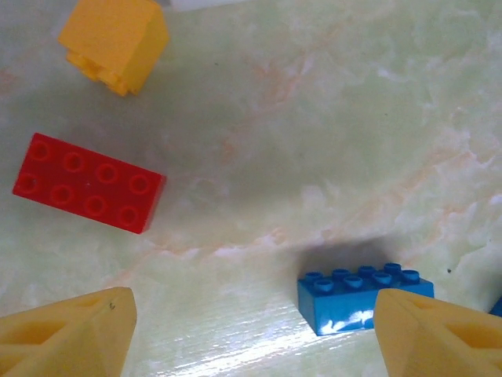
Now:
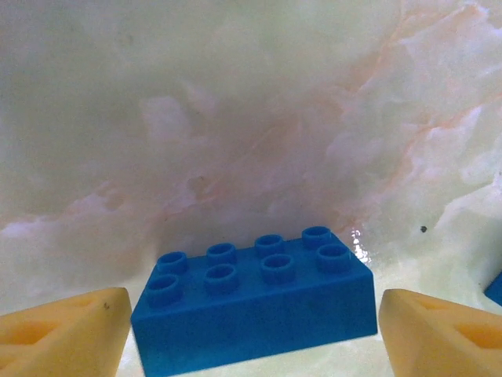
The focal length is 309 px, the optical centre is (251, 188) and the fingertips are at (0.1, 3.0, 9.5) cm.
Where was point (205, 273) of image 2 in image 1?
[345, 280]
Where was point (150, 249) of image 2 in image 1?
[296, 270]
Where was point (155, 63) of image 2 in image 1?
[312, 167]
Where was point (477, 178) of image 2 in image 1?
[477, 242]
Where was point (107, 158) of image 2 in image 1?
[279, 215]
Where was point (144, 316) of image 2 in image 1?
[320, 298]
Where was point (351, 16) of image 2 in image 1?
[409, 152]
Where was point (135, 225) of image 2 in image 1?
[289, 254]
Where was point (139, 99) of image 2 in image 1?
[301, 186]
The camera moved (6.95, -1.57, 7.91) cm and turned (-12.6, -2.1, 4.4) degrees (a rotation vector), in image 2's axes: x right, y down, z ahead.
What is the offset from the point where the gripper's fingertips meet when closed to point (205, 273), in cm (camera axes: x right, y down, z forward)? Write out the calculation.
Same point in image 1: (345, 280)
Lens distortion: small
Without the rotation = (345, 280) rotated by (12.6, 2.1, -4.4) degrees = (358, 203)
Parallax in x = 358 - 205 = 153 px
Pixels from centre = 358 - 251 = 107 px
Depth = (focal length × move right - pixels from centre × move ahead) / parallax = (309 × 6.95 - 107 × 7.91) / 153 = (2147.55 - 846.37) / 153 = 1301.18 / 153 = 8.5 cm
Right of the camera = (x - centre x) × depth / focal length = (205 - 251) × 8.5 / 309 = -1.3 cm
Down from the camera = (y - centre y) × depth / focal length = (273 - 188) × 8.5 / 309 = 2.3 cm
From the fingertips = (right, down, depth) - fingertips = (-1.3, 2.3, 8.5) - (0.1, 3.0, 9.5) = (-1.4, -0.7, -1.0) cm
Is that point where the fingertips would close? maybe
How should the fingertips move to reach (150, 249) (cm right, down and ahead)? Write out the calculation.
Same point in image 1: (296, 270)
Lens distortion: small
Without the rotation = (296, 270) rotated by (12.6, 2.1, -4.4) degrees = (309, 197)
Parallax in x = 309 - 150 = 159 px
Pixels from centre = 309 - 251 = 58 px
Depth = (focal length × move right - pixels from centre × move ahead) / parallax = (309 × 6.95 - 58 × 7.91) / 159 = (2147.55 - 458.78) / 159 = 1688.77 / 159 = 10.6 cm
Right of the camera = (x - centre x) × depth / focal length = (150 - 251) × 10.6 / 309 = -3.5 cm
Down from the camera = (y - centre y) × depth / focal length = (249 - 188) × 10.6 / 309 = 2.1 cm
From the fingertips = (right, down, depth) - fingertips = (-3.5, 2.1, 10.6) - (0.1, 3.0, 9.5) = (-3.6, -0.9, 1.1) cm
Is that point where the fingertips would close? maybe
